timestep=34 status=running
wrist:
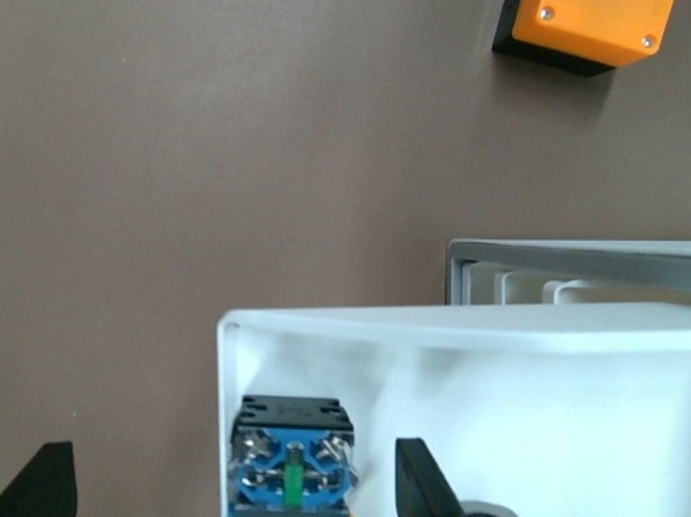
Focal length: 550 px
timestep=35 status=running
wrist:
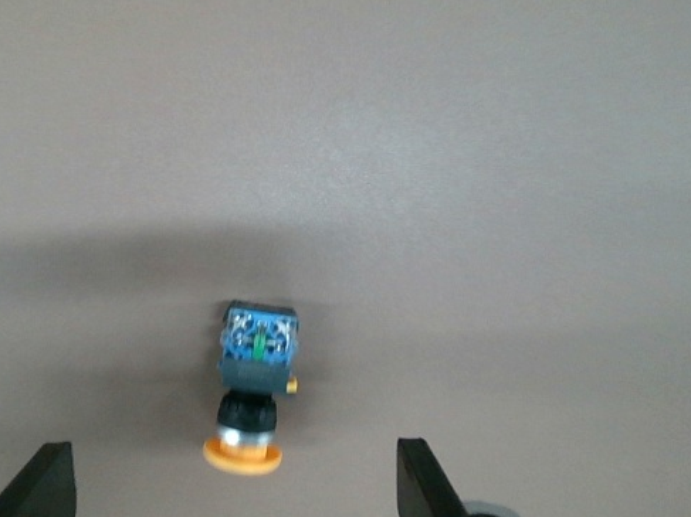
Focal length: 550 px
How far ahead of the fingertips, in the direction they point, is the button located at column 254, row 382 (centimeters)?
The button located at column 254, row 382: 9.2 cm.
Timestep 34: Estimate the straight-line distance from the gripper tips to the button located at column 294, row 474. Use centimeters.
About 2.1 cm.
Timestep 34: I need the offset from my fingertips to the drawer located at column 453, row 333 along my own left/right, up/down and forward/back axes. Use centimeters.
The drawer located at column 453, row 333 is 6.0 cm right, 3.9 cm up and 1.1 cm back.
